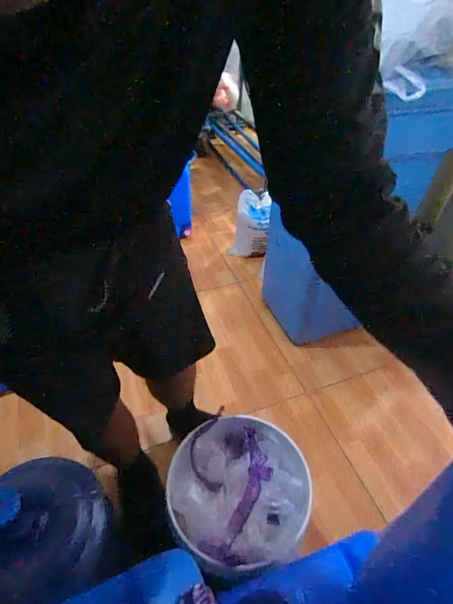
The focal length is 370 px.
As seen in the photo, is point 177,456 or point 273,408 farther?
point 273,408

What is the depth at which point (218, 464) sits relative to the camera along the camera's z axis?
31.17 inches

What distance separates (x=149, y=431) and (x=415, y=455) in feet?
2.55

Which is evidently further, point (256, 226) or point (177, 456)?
point (256, 226)

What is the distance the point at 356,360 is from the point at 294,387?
267mm

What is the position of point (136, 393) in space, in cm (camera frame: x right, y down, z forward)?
(-28.4, 28.8, 118.2)

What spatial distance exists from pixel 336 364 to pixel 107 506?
87.2 centimetres

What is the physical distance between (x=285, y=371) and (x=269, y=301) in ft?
0.92

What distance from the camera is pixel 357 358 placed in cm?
132.7

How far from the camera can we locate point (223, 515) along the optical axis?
71.8cm

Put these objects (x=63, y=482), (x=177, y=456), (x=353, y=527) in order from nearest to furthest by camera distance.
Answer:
(x=63, y=482)
(x=177, y=456)
(x=353, y=527)

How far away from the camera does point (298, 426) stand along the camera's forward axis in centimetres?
113.8

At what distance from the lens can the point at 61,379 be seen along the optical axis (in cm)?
54.8

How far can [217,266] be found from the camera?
1.67 meters

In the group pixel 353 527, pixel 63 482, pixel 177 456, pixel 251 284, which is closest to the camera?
pixel 63 482

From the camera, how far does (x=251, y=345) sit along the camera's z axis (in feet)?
4.39

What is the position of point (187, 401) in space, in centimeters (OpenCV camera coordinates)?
(-12.2, 30.7, 115.5)

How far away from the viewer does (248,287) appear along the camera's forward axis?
1.55 metres

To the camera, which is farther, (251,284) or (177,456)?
(251,284)

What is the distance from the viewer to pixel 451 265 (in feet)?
3.40

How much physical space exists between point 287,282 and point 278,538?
0.80m

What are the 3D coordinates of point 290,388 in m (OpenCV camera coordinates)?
(0.209, 0.282, 1.220)

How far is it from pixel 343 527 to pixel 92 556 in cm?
63.2
